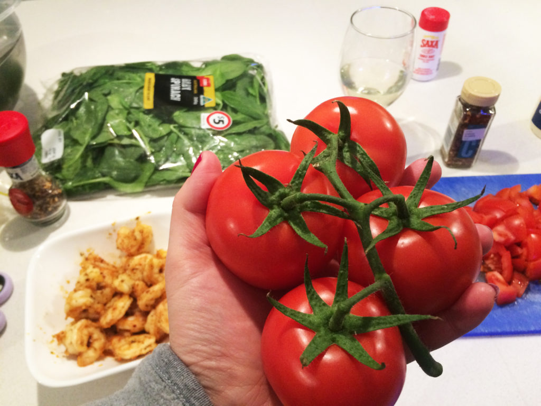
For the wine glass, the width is 9.5 centimetres.
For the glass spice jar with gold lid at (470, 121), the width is 3.8 centimetres.
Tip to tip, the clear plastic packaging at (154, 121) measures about 24.9 centimetres.
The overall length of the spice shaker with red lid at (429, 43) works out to 8.3 centimetres.
